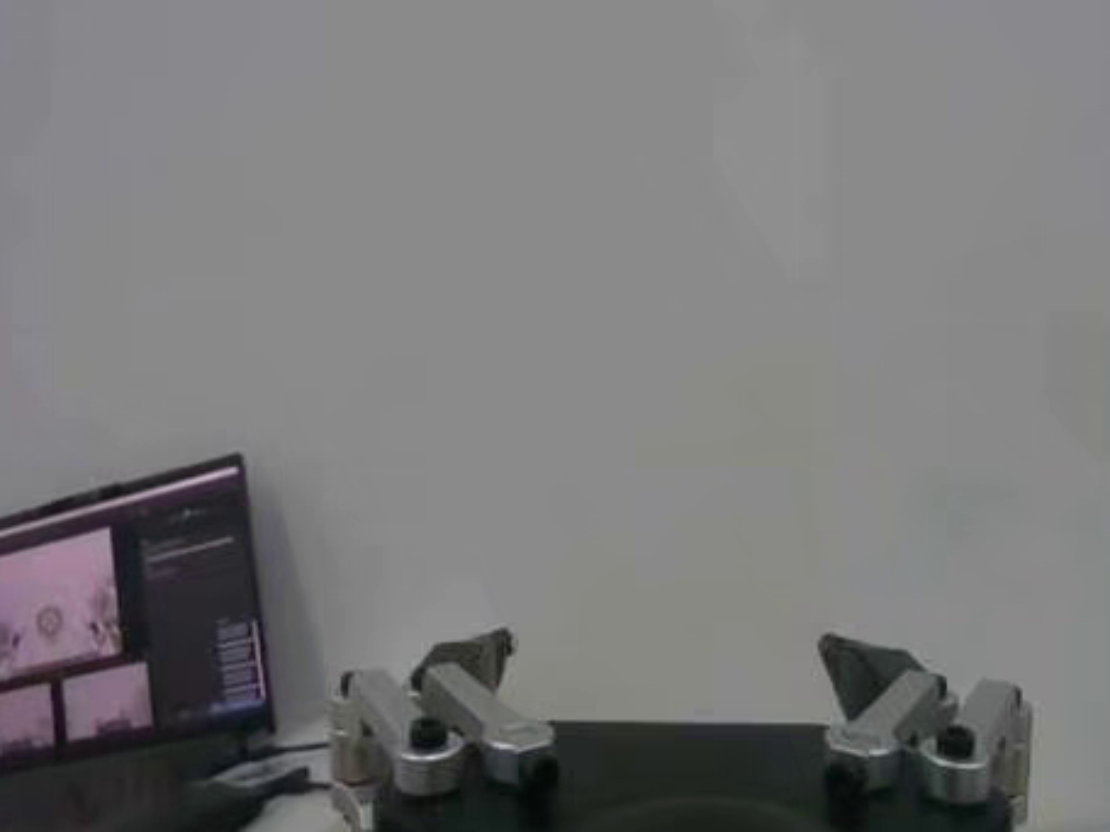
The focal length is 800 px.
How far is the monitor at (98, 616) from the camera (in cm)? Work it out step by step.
Physical size ≈ 22.6 cm
Endpoints: (77, 498), (121, 747)
Apparent size = √((121 - 77)² + (747 - 498)²) = 253 px
Depth = focal length × physical size / apparent size = 800 × 22.6 / 253 = 71.5 cm
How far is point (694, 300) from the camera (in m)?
0.653
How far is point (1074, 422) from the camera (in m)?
0.607
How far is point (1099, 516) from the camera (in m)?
0.607
